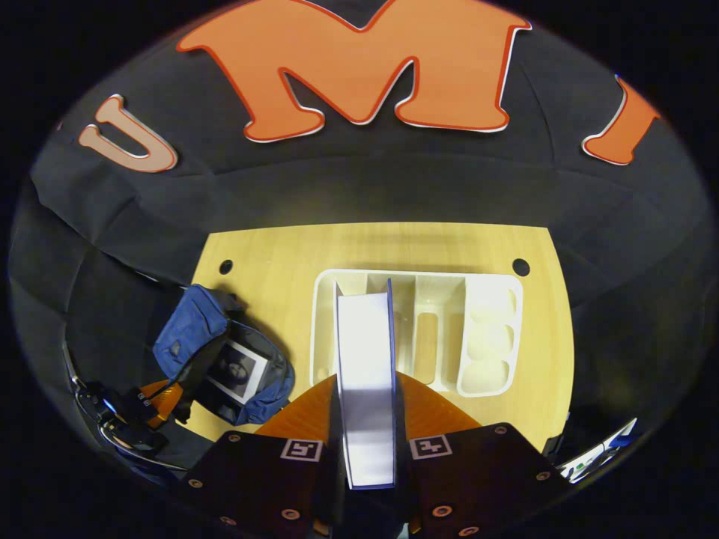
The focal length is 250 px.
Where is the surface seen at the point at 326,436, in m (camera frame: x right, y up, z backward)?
(-0.013, -0.077, -0.076)

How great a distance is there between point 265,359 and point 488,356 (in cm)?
45.8

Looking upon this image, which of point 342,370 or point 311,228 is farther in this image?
point 311,228

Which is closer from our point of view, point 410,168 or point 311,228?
point 410,168

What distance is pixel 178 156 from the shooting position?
0.30 metres

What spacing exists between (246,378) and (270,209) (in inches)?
18.76

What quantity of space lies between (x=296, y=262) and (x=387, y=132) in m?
0.47

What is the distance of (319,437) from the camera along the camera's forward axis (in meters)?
0.07

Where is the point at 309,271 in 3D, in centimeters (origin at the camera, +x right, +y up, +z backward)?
(-13.2, -0.5, -63.0)

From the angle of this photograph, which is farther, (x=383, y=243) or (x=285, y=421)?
(x=383, y=243)

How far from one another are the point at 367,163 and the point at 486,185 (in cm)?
22.6

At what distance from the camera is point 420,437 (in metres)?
0.07

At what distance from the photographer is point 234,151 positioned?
0.32 m

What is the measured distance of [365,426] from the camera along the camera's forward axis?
0.11 meters

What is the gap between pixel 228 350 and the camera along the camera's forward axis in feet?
1.64

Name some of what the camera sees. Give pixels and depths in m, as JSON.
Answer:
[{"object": "bookshelf", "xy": [477, 329], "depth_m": 0.342}]

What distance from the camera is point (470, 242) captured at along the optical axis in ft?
1.92

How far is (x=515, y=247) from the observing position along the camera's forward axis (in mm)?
554
